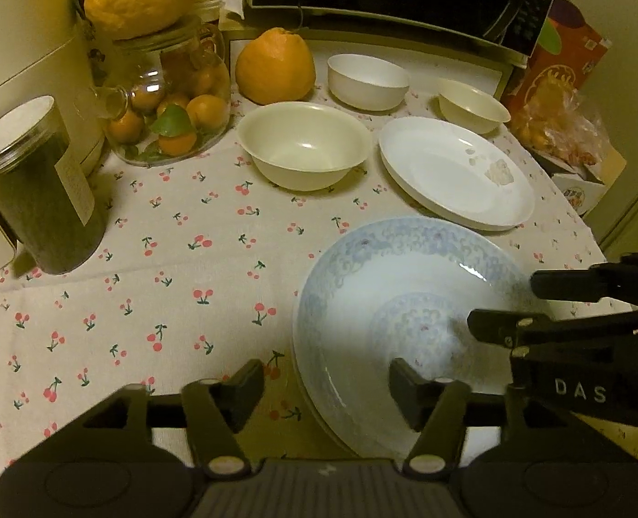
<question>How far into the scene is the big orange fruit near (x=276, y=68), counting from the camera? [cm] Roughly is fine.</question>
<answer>33 cm</answer>
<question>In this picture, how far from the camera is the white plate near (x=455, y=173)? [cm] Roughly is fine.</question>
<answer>34 cm</answer>
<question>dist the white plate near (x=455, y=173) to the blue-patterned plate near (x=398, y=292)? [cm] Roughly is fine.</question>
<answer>19 cm</answer>
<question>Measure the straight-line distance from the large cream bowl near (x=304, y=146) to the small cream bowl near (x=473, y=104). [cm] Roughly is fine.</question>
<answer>30 cm</answer>
